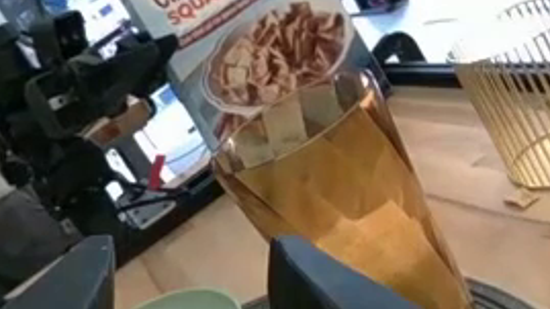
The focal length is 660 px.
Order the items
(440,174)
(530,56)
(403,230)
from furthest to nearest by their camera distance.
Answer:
(440,174), (530,56), (403,230)

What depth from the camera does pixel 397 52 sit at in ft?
2.889

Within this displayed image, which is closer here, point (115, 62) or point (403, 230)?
point (403, 230)

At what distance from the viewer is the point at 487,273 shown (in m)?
0.422

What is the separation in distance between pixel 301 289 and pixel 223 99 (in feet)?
2.129

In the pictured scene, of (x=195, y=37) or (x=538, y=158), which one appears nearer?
(x=538, y=158)

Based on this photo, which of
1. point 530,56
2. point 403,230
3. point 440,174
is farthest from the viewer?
point 440,174

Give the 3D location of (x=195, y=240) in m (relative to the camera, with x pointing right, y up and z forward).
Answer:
(-0.086, -0.092, 0.707)

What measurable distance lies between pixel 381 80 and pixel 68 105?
1.337 feet

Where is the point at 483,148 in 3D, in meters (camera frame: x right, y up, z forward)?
(0.160, 0.005, 0.563)

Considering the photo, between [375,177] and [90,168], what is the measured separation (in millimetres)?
412

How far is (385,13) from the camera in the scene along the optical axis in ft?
13.799

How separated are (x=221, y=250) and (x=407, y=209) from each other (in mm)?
348

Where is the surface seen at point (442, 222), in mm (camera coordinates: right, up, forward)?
(114, -48, 496)

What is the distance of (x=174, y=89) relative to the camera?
2.341 ft

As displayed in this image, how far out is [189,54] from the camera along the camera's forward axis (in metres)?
0.716

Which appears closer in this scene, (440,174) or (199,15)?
(440,174)

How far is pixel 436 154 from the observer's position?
1.948ft

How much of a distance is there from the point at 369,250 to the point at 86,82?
33.6cm

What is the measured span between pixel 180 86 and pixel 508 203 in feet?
1.191

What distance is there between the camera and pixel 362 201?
0.313m

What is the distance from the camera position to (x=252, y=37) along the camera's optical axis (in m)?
0.744

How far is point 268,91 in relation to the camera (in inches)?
29.64
